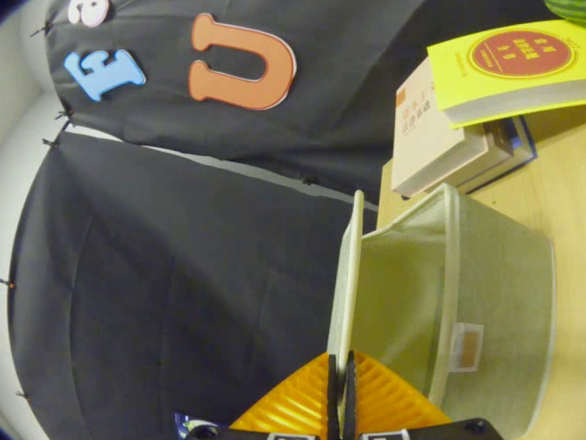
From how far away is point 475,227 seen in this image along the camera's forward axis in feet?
0.596

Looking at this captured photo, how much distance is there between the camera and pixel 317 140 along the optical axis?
83.5 cm

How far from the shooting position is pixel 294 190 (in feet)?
3.440

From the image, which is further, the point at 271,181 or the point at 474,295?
the point at 271,181

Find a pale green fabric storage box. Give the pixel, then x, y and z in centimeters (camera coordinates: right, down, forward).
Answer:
(497, 311), at (14.8, 7.7, 16.1)

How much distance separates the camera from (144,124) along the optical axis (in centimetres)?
97.8

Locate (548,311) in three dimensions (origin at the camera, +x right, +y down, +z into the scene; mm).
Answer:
(246, 101, 182)

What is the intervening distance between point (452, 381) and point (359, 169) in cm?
84.9

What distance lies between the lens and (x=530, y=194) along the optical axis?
27.2 centimetres

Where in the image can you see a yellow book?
(533, 70)

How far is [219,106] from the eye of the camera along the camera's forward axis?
0.826 metres

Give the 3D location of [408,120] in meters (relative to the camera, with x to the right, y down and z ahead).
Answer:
(0.189, -0.200, 0.435)

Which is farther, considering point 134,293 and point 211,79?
point 134,293

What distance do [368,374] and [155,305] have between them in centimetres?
104.5

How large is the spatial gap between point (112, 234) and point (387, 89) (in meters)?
1.132

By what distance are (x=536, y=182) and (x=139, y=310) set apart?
3.903 ft

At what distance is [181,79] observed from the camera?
0.756 meters

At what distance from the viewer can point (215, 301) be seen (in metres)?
1.002

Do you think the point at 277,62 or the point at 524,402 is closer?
the point at 524,402
